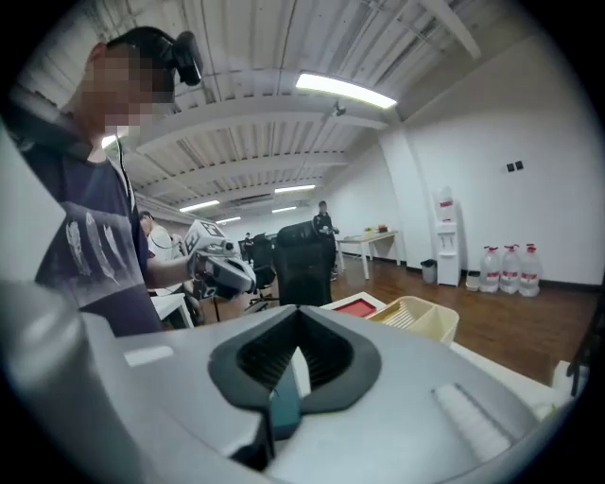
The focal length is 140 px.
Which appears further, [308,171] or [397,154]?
[308,171]

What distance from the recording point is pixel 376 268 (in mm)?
2841

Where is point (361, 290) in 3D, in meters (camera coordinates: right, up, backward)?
(0.999, -0.889, -2.114)

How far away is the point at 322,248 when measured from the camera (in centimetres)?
99.7

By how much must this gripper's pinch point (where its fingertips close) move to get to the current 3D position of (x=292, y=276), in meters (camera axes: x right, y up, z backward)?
(-0.049, -0.259, -0.959)

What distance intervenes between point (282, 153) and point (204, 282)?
3.549 meters

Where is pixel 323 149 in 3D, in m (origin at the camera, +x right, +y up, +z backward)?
(0.605, 2.181, -3.260)

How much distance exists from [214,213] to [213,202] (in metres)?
0.770

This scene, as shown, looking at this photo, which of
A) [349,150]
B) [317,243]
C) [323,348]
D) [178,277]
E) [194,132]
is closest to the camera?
[323,348]

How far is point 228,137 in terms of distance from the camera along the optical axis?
2.127m

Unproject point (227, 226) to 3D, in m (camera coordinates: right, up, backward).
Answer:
(-2.503, 0.327, -4.596)

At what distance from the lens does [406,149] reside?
1.812m

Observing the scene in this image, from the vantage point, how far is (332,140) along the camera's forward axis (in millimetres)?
2870

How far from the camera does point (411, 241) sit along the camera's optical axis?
2.121 metres

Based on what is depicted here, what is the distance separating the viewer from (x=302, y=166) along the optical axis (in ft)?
10.945

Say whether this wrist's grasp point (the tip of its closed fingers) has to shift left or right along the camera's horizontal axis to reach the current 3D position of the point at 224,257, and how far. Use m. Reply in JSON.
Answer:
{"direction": "left", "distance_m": 0.151}

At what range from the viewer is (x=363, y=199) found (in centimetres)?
335.6

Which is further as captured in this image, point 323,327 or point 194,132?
point 194,132

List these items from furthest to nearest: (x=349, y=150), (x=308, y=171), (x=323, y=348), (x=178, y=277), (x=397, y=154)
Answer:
(x=308, y=171)
(x=349, y=150)
(x=397, y=154)
(x=178, y=277)
(x=323, y=348)

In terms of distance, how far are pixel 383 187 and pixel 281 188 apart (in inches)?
112.26

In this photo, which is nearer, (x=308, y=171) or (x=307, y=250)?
(x=307, y=250)

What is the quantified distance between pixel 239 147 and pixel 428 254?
3.986 metres

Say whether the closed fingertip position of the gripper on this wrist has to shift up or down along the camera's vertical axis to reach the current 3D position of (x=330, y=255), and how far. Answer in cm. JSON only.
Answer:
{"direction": "down", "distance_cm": 8.7}

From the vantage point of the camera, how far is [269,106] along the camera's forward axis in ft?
4.800

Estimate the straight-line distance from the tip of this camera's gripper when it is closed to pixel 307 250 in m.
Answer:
0.936

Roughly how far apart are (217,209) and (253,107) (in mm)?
3896

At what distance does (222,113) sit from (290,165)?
2.038 metres
